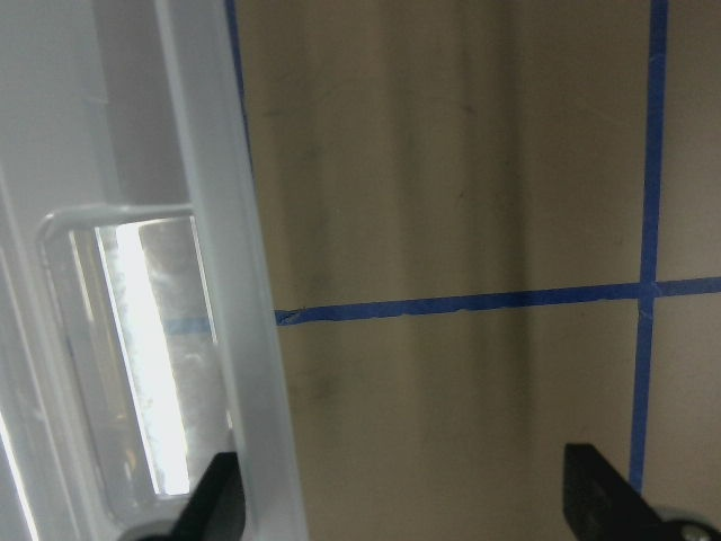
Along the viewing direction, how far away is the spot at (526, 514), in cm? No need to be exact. 36 cm.
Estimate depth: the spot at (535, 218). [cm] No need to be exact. 31 cm.
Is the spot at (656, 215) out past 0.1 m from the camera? Yes.
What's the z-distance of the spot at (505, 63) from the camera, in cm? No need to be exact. 29 cm.
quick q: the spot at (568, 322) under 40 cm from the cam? Yes.
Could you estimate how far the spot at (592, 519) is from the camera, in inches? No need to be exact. 5 in.
